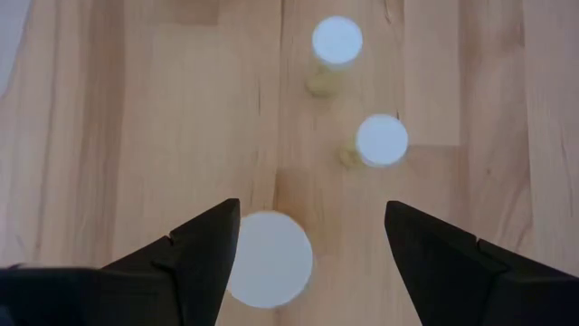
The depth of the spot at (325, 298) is 20.4 centimetres.
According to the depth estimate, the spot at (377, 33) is 22.1 centimetres from the camera.
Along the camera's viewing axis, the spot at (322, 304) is 20.4 centimetres out.
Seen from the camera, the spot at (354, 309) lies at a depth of 20.5 centimetres.
